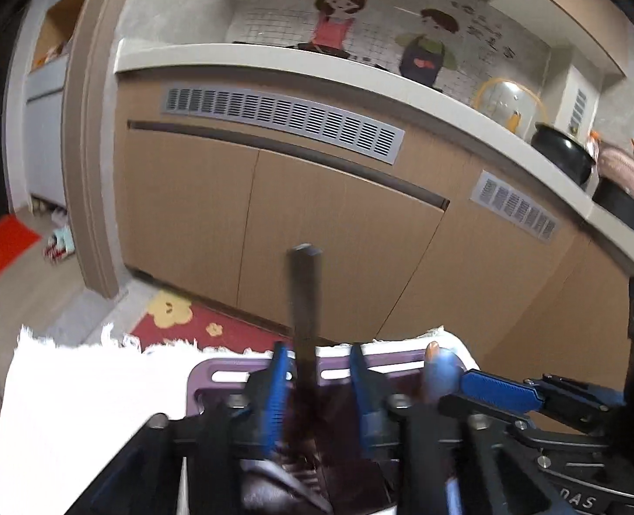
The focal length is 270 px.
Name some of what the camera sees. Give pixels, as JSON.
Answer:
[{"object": "tiled kitchen wall", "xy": [491, 40]}]

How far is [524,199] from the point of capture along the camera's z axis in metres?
0.496

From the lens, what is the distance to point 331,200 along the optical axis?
0.603 meters

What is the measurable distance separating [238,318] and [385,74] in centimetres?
85.8

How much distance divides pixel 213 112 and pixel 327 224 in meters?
0.392

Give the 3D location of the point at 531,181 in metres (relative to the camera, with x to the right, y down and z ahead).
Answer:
(0.503, -0.193, 0.471)

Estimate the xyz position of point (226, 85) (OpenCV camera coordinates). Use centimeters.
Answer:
(-20.3, -39.6, 49.8)

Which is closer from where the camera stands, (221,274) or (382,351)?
(382,351)

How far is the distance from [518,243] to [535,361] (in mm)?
351

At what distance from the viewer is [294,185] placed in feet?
1.969

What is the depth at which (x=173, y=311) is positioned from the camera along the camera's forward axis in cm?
86.5

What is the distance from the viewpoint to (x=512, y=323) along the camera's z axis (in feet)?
2.211

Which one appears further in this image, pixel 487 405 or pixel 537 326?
pixel 537 326

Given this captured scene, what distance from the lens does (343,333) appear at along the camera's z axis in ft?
2.667

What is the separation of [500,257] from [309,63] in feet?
2.089

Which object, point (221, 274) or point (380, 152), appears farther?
point (221, 274)

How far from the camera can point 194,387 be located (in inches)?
4.40

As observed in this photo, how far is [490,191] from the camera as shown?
51.2cm
